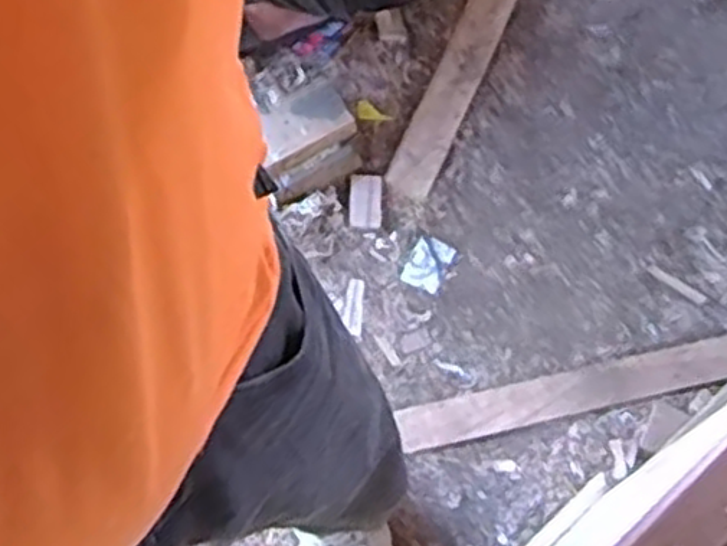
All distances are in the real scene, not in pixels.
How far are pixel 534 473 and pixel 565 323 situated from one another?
0.684ft

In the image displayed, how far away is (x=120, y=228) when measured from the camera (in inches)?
9.12

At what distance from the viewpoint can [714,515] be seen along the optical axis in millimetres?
295

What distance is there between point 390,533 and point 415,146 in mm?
543

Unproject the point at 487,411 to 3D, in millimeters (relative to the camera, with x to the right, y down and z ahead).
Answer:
(167, 186, 1321)

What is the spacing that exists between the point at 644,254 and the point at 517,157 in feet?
0.761

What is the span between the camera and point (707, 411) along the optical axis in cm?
130.8

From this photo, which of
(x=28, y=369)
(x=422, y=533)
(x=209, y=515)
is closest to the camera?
(x=28, y=369)

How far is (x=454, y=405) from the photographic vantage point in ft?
4.335

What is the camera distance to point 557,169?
1441 mm

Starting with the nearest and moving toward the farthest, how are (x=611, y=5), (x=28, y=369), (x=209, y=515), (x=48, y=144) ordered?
(x=48, y=144), (x=28, y=369), (x=209, y=515), (x=611, y=5)

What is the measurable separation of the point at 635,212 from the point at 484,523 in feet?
1.659

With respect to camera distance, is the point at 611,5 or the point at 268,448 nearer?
the point at 268,448

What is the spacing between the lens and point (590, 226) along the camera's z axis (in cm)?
141.7

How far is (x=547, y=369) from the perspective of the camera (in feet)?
4.356

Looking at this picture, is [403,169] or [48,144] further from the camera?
[403,169]

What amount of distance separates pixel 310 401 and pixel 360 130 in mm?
883

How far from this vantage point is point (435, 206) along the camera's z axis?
1399 mm

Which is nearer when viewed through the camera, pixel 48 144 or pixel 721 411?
pixel 48 144

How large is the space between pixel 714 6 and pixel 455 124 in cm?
52.3

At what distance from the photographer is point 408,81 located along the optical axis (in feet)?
4.835

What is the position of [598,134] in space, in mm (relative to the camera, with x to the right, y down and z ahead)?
(359, -212, 1465)

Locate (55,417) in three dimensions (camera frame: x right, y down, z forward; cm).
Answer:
(-8.1, 3.8, 25.7)
